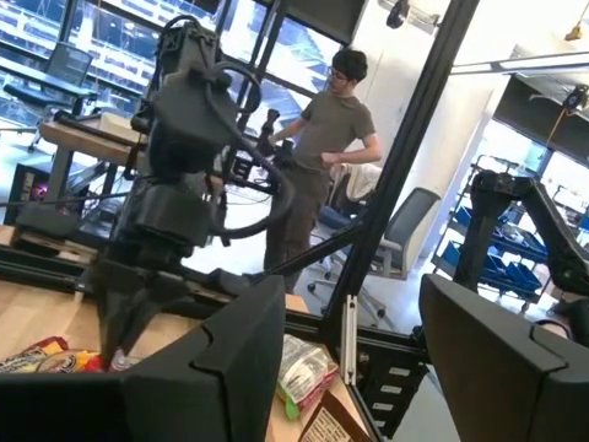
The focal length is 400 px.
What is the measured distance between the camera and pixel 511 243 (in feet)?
15.053

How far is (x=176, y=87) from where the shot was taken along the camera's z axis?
1.072ft

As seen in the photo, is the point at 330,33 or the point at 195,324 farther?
the point at 330,33

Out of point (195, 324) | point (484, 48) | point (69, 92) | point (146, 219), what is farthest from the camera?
point (69, 92)

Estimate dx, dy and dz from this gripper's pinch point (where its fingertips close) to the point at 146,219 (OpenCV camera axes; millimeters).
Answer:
(-126, -21, 193)

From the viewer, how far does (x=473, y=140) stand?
424.3cm

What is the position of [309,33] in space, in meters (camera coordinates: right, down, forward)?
(0.166, -1.961, 4.174)

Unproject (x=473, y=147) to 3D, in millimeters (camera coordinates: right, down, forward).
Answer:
(1973, -806, 4258)

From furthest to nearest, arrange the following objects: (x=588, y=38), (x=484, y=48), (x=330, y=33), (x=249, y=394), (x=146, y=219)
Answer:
(x=330, y=33) > (x=484, y=48) > (x=588, y=38) > (x=146, y=219) > (x=249, y=394)

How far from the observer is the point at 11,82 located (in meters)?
3.838

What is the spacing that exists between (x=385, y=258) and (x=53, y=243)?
2.776 m

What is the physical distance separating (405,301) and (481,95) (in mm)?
2427

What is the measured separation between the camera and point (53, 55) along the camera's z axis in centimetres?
385.4

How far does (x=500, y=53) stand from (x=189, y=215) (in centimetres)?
387.5

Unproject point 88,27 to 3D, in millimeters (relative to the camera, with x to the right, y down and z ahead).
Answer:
(-1910, -1803, 3841)

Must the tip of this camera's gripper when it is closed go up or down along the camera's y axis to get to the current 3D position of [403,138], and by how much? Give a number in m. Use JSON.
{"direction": "up", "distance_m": 0.160}

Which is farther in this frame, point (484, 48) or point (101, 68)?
point (101, 68)

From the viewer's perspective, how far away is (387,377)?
2.572 ft

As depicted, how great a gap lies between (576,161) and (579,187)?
322 millimetres

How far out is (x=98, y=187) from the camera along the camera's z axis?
2.903 metres

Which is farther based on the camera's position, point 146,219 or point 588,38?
point 588,38

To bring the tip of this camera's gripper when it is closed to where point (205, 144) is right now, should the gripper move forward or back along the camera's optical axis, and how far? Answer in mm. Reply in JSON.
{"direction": "forward", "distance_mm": 211}

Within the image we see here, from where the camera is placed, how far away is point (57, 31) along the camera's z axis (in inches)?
150.56

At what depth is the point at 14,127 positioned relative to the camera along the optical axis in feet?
12.843

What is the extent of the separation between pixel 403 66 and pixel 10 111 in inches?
154.41

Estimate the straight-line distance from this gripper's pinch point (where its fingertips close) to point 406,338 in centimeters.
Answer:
79.6

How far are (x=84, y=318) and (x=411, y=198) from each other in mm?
2775
